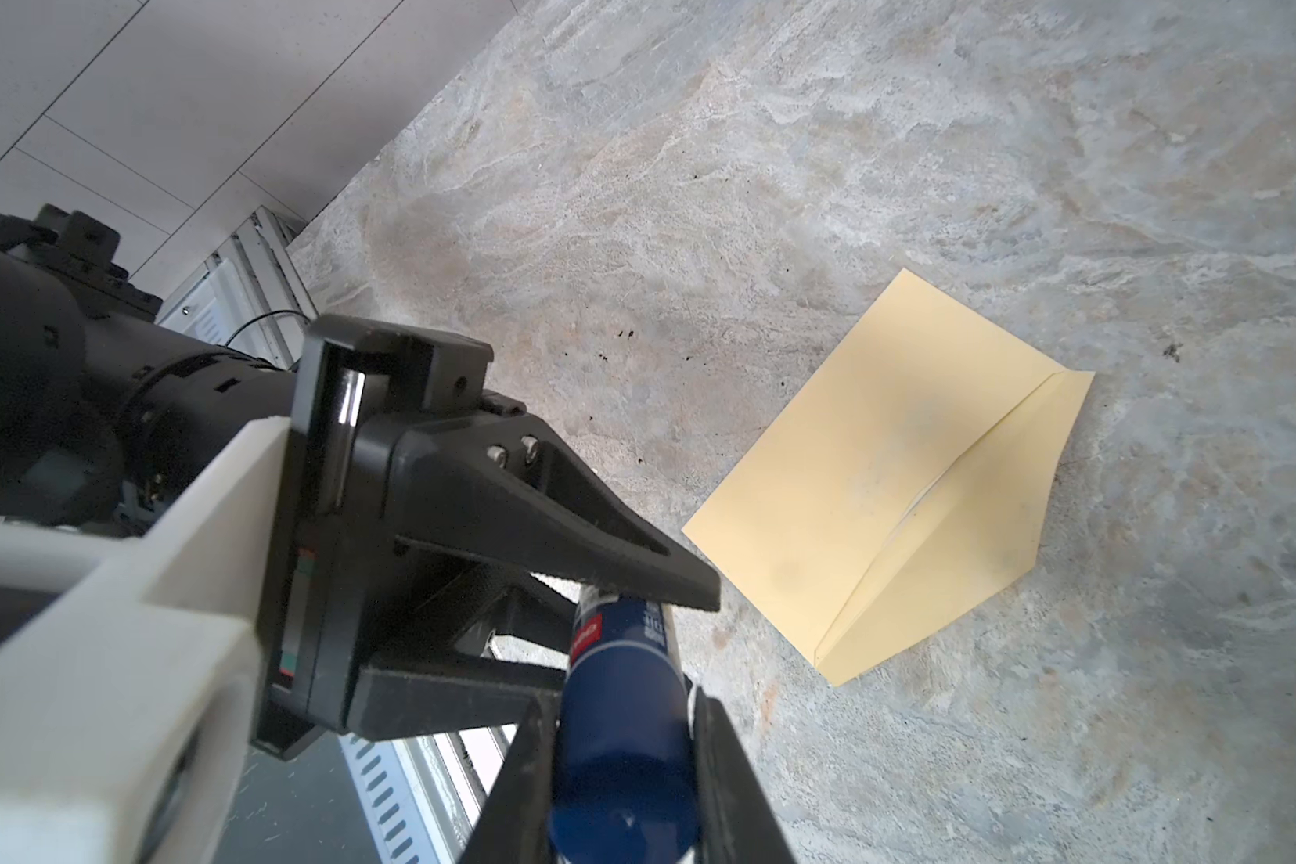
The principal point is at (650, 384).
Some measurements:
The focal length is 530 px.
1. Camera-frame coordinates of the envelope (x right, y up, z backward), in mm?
[146, -28, -327]
